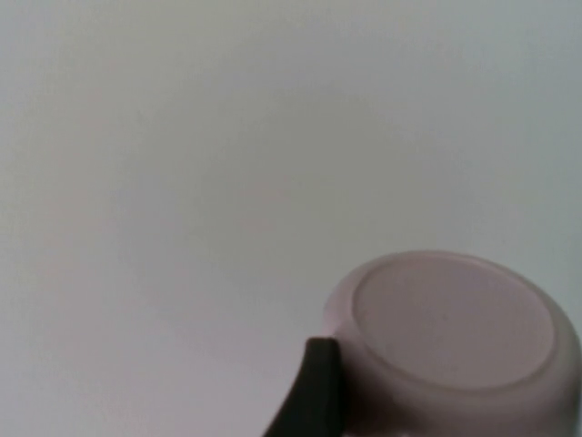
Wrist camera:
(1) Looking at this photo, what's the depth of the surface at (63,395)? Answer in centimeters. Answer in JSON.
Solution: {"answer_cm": 37.6}
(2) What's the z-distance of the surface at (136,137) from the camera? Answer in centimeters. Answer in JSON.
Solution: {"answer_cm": 36.2}
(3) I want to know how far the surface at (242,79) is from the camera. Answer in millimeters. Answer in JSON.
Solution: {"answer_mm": 367}
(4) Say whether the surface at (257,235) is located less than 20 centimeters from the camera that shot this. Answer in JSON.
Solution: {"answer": false}
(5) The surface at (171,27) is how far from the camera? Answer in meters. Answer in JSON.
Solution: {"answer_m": 0.362}
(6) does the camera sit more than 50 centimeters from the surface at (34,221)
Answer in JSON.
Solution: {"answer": false}
